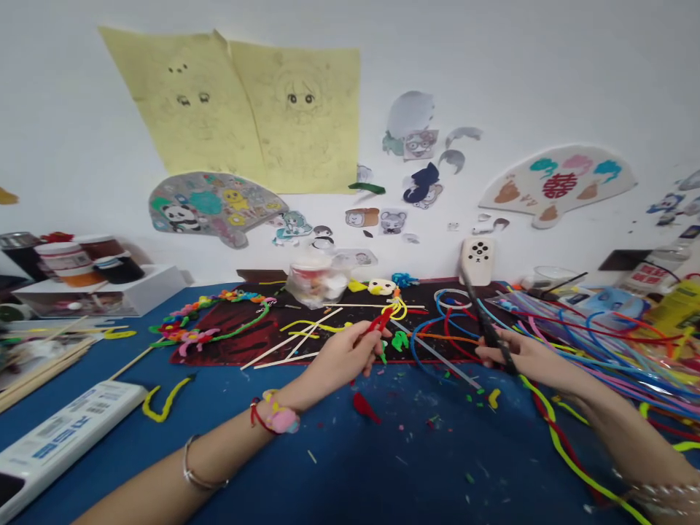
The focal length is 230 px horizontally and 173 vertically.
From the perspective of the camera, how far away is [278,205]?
54.1 cm

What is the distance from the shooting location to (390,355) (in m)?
0.38

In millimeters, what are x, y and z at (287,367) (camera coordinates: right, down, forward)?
(-100, 225, 366)

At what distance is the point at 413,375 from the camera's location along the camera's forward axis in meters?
0.35

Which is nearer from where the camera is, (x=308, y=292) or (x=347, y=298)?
(x=308, y=292)

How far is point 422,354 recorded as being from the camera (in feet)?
1.26

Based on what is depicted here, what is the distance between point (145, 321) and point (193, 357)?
0.21 m

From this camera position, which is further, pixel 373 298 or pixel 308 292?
pixel 373 298

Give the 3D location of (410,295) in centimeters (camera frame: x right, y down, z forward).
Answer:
(15.1, 11.2, 57.3)

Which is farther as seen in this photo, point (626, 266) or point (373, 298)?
point (626, 266)

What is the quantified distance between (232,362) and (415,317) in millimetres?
359

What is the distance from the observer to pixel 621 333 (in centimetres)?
44.7

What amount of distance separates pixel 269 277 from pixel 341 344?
0.48m

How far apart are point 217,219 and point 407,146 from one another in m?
0.48

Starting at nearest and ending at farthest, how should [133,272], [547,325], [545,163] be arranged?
[547,325]
[545,163]
[133,272]

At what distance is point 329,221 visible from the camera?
0.57 m

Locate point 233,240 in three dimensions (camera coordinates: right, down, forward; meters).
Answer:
(-0.299, -0.071, 0.600)

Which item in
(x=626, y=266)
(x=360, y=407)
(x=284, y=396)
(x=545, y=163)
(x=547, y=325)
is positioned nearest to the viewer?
(x=284, y=396)

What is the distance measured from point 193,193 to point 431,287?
2.110 feet

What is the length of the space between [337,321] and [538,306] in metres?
0.43

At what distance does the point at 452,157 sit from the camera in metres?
0.49

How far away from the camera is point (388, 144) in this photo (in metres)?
0.47

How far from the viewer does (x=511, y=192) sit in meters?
0.53
